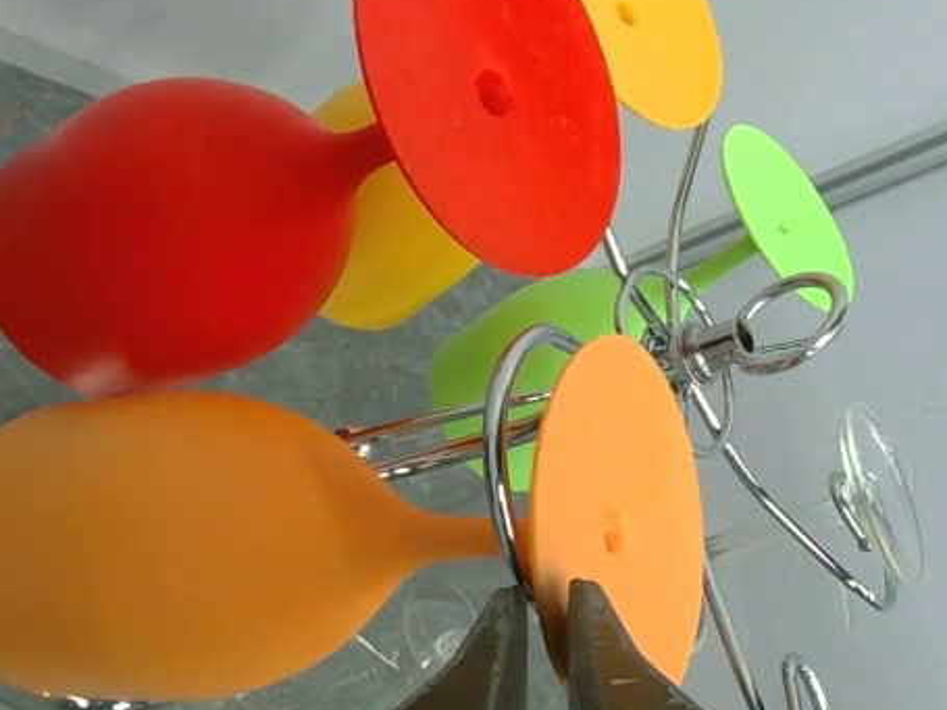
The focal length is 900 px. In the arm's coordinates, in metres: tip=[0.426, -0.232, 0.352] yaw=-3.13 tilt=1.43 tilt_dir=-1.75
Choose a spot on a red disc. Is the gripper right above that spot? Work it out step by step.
Red disc: at (479, 53)
Spot straight below the gripper: (159, 699)
Gap right in the picture ~ -0.026 m, after correcting for the viewing angle (in raw pixels, the point is right of the landing spot)
Gap up in the picture ~ 0.105 m
Picture right, in the arm's axes = (cos(yaw), sin(yaw)) = (cos(-3.13), sin(-3.13)) = (-1.000, -0.012)
Picture up, in the arm's axes = (-sin(yaw), cos(yaw)) = (0.012, -1.000)
Move = gap right * picture right + gap up * picture up = -0.026 * (-1.000, -0.012) + 0.105 * (0.012, -1.000) = (0.027, -0.105) m
New position = tip + move = (0.426, -0.232) + (0.027, -0.105) = (0.453, -0.337) m
Length of the move = sqrt(0.027**2 + (-0.105)**2) = 0.108 m
Lined up (within 0.02 m)? 0.108 >= 0.02, so no
